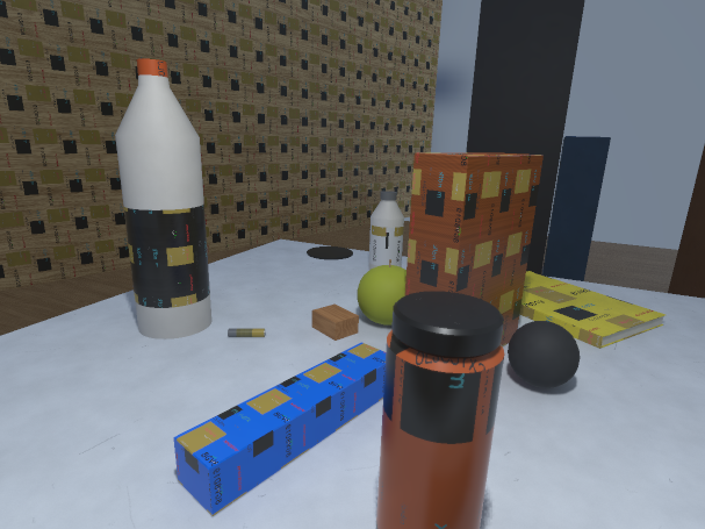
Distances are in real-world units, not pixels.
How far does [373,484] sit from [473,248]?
227mm

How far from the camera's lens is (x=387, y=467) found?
0.775 ft

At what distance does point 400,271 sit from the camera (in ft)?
1.82

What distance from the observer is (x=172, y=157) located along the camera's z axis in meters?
0.47

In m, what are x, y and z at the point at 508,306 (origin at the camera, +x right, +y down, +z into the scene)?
(0.183, 0.050, 0.506)

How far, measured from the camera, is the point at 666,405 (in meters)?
0.41

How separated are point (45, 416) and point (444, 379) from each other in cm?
35.8

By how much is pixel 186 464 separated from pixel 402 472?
154 mm

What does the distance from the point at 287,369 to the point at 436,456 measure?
0.882ft

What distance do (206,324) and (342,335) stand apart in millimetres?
174

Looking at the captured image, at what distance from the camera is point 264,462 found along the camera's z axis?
30.4cm

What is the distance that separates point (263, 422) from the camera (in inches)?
12.29

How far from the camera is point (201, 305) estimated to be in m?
0.53

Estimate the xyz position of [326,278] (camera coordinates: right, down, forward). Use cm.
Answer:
(-4.4, 2.5, 75.7)

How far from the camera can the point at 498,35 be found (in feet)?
5.77

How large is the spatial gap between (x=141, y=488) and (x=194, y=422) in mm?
74

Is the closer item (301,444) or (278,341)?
(301,444)

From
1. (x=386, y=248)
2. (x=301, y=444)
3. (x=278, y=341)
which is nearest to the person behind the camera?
(x=301, y=444)

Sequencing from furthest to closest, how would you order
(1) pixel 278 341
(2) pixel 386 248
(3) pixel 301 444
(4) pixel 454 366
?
(2) pixel 386 248, (1) pixel 278 341, (3) pixel 301 444, (4) pixel 454 366

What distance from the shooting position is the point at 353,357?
40.9 cm

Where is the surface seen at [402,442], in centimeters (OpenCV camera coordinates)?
(2.6, 9.2, 22.2)

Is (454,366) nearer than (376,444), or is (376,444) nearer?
(454,366)

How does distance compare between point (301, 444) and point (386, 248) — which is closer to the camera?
point (301, 444)
